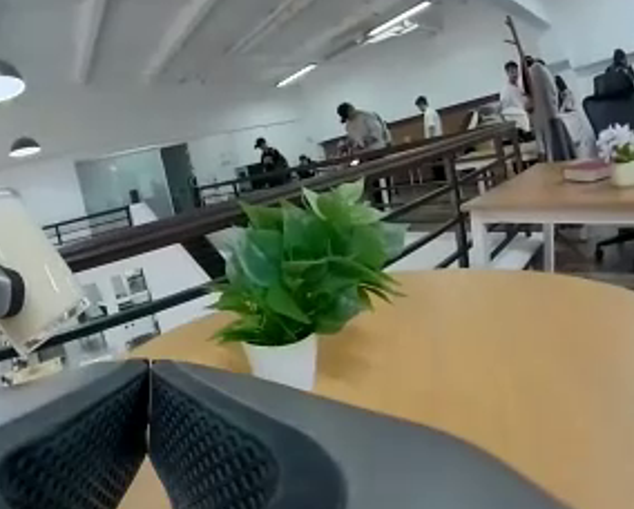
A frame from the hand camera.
Depth estimate for the cup at (12, 257), please.
A. 0.2 m
B. 0.1 m

B. 0.1 m

Not the pixel distance, the real one: how far is the cup at (12, 257) from the spot at pixel (70, 50)?
A. 24.6 m
B. 5.2 m
C. 14.6 m
D. 8.7 m

B. 5.2 m

Camera distance of the spot at pixel (54, 164)?
A. 4.0 m
B. 8.0 m

A. 4.0 m

Could you work out the distance between the spot at pixel (157, 146) and the spot at pixel (235, 271)?
A. 2.9 m
B. 5.5 m

B. 5.5 m

Quick check: how far is the spot at pixel (427, 18) from the spot at pixel (300, 139)?
A. 4.4 m
B. 3.0 m
C. 2.0 m

B. 3.0 m

The spot at pixel (427, 18) or the spot at pixel (235, 271): which one is nearer the camera?
A. the spot at pixel (235, 271)
B. the spot at pixel (427, 18)

A. the spot at pixel (235, 271)

